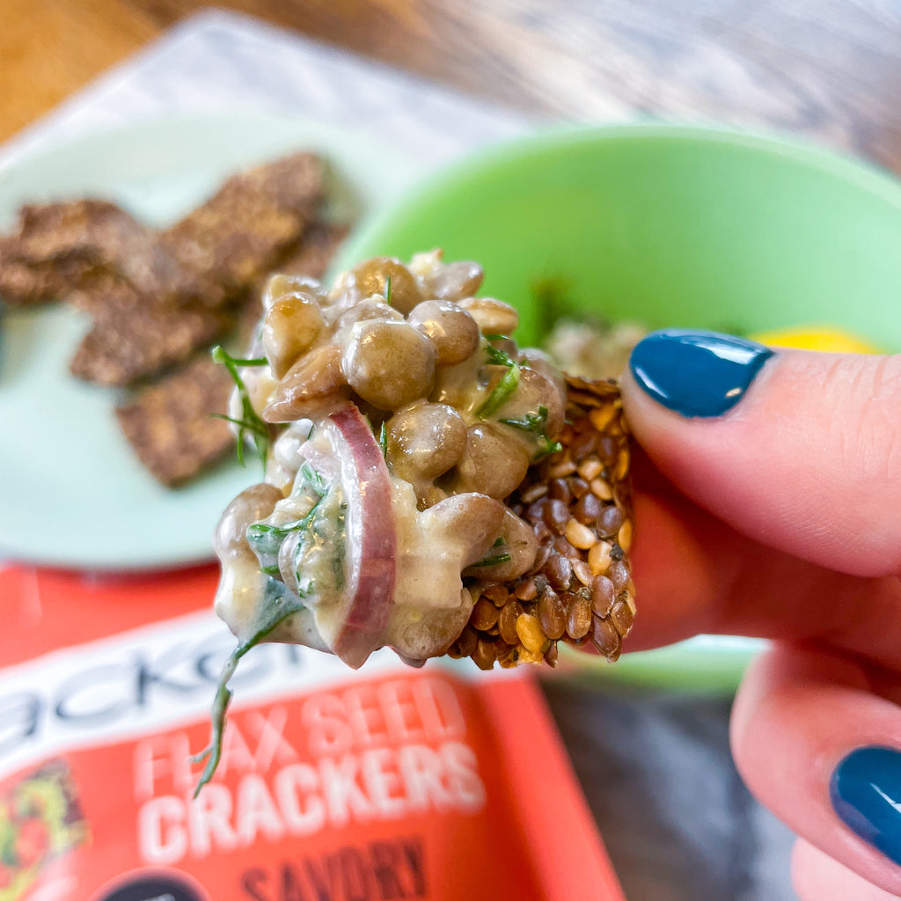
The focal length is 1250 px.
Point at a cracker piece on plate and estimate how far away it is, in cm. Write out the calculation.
Position in the image: (247, 225)
Edge pixels: (193, 272), (321, 160)
Size in pixels = √((321 - 193)² + (272 - 160)²) = 170 px
Physical size ≈ 3.7 cm
Depth = focal length × physical size / size in pixels = 1250 × 3.7 / 170 = 27.2 cm
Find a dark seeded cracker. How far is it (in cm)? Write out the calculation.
Position in the image: (180, 421)
Edge pixels: (150, 470), (217, 364)
Size in pixels = √((217 - 150)² + (470 - 364)²) = 125 px
Physical size ≈ 2.5 cm
Depth = focal length × physical size / size in pixels = 1250 × 2.5 / 125 = 25.0 cm
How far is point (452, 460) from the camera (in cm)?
13.6
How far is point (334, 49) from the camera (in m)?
0.331
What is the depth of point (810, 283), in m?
0.231
